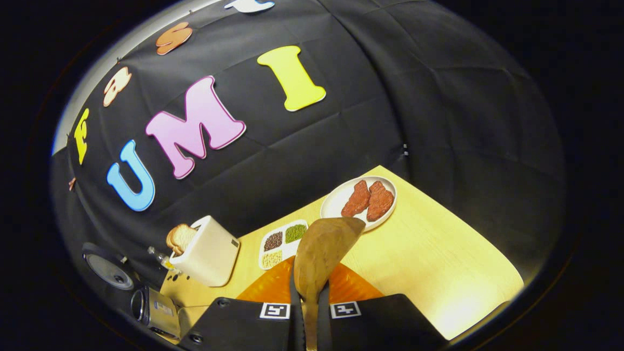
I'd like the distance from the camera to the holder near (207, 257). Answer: about 34.8 cm
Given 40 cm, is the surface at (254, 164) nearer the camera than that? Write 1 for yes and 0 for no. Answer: 0
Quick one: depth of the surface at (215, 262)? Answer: about 36.3 cm
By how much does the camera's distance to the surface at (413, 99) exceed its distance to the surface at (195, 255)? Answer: about 19.8 cm
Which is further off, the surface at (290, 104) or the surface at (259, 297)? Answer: the surface at (290, 104)
